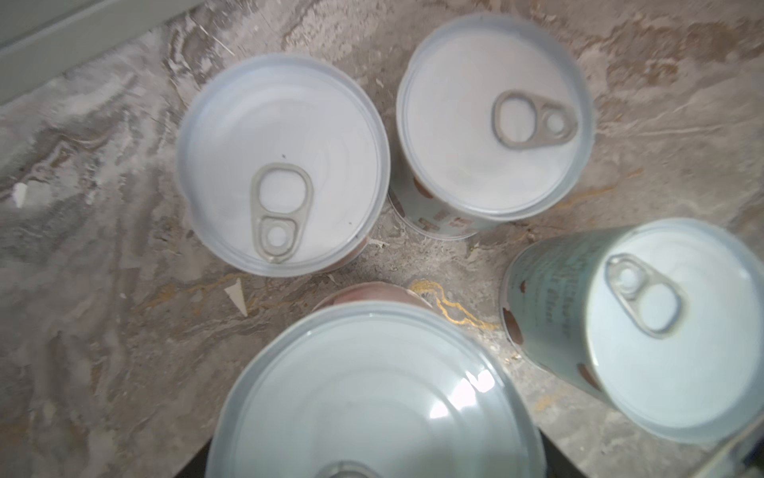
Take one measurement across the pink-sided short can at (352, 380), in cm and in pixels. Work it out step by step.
Actual span ≈ 6.2 cm
Opposite edges: (236, 380), (510, 380)
Span in pixels = 510 - 236 = 274 px
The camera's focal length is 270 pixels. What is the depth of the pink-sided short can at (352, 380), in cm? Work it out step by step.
Depth = focal length · actual span / span in pixels = 270 · 6.2 / 274 = 6.1 cm
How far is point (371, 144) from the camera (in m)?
0.097
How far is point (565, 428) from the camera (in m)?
0.153
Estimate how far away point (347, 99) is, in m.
0.097
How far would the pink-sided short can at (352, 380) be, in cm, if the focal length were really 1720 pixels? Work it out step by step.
Depth = focal length · actual span / span in pixels = 1720 · 6.2 / 274 = 38.9 cm
